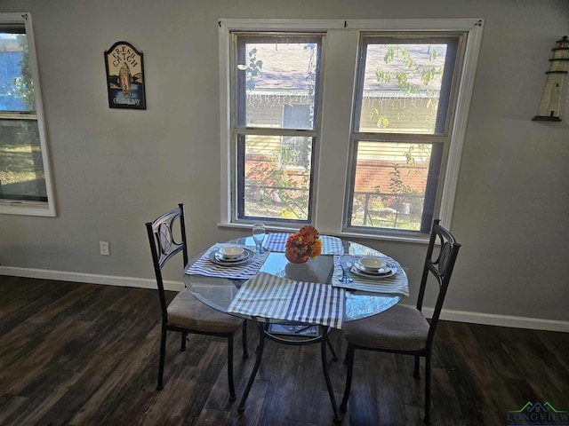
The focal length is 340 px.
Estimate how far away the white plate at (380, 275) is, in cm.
160.6
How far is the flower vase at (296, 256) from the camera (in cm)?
167.9
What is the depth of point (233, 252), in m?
1.79
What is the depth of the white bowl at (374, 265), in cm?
168.2
